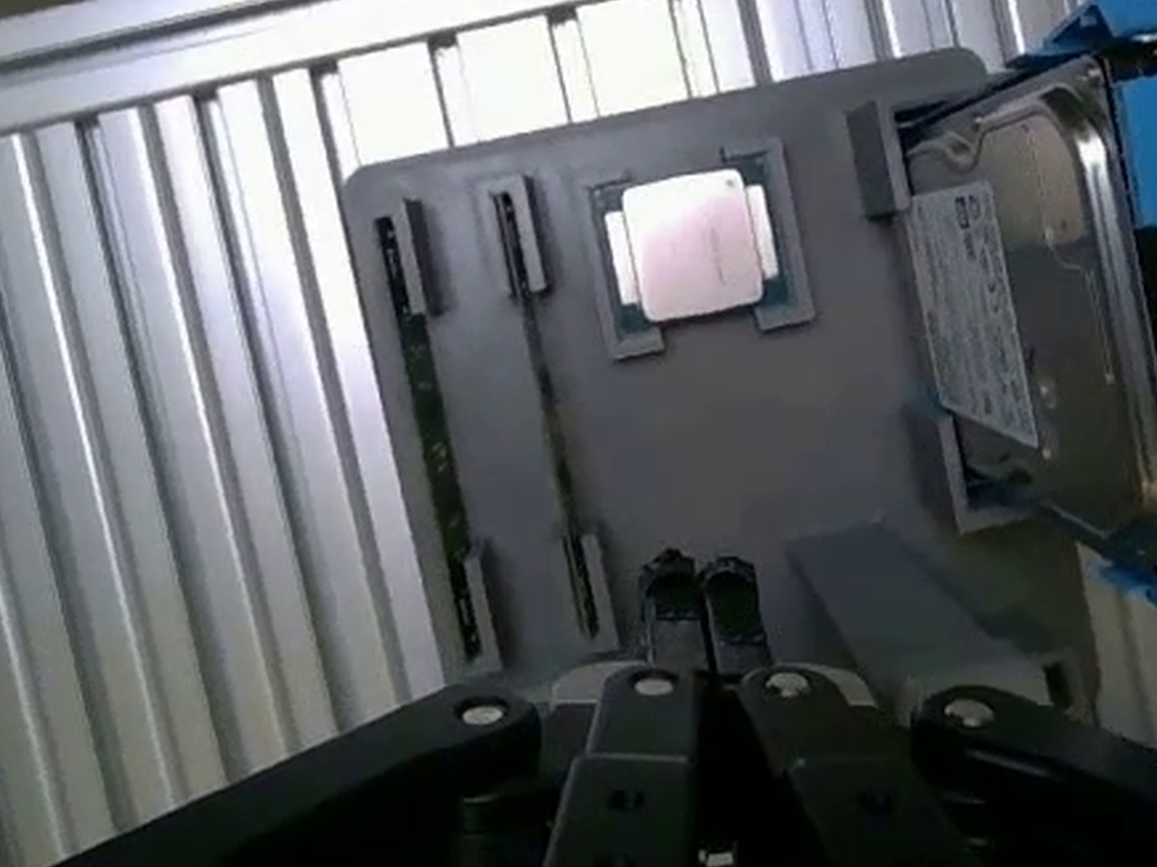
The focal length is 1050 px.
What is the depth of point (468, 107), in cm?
34.0
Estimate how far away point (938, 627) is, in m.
0.226
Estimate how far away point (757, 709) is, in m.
0.102
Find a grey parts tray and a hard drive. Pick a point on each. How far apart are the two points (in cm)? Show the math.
Grey parts tray: pixel (579, 433), depth ~ 32.8 cm
Hard drive: pixel (1076, 322), depth ~ 19.9 cm
Offset in the image plane ~ 10.6 cm
Depth offset = 32.8 - 19.9 = 12.9 cm
Total distance = sqrt(offset in the image plane**2 + depth offset**2) = sqrt(10.6**2 + 12.9**2) = 16.7 cm
